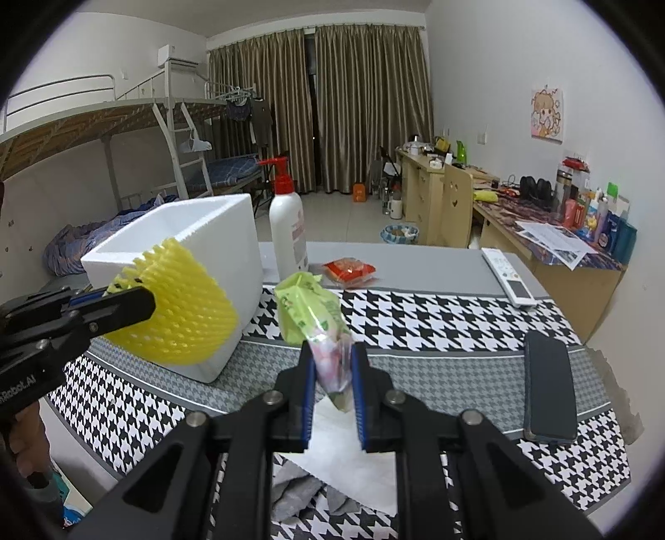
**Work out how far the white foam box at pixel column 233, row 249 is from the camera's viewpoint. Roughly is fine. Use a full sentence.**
The camera sees the white foam box at pixel column 233, row 249 at a depth of 28 cm.

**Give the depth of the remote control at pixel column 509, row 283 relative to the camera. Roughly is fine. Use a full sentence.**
In this image, the depth of the remote control at pixel column 509, row 283 is roughly 36 cm.

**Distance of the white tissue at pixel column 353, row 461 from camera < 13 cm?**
no

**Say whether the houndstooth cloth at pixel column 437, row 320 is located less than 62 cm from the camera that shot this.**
yes

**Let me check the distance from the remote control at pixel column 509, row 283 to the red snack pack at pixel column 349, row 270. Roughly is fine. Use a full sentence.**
The straight-line distance between the remote control at pixel column 509, row 283 and the red snack pack at pixel column 349, row 270 is 28 cm.

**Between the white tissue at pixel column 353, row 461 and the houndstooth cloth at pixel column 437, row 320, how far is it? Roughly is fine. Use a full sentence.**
Going straight from the houndstooth cloth at pixel column 437, row 320 to the white tissue at pixel column 353, row 461 covers 22 cm.

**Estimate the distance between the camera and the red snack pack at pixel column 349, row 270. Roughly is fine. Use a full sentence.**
The estimated depth of the red snack pack at pixel column 349, row 270 from the camera is 40 cm.

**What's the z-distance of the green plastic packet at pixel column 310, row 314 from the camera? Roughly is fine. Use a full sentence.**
Looking through the camera, the green plastic packet at pixel column 310, row 314 is about 12 cm away.

